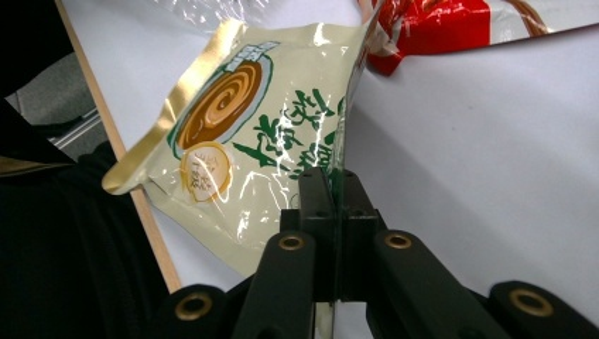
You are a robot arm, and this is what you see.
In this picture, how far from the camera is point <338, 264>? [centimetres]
It's roughly 7.6cm from the lens.
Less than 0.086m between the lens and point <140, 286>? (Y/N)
N
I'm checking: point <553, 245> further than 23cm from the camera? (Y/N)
N
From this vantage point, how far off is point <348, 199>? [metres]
It's about 0.082m away.
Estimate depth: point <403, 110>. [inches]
I'd estimate 5.7in.
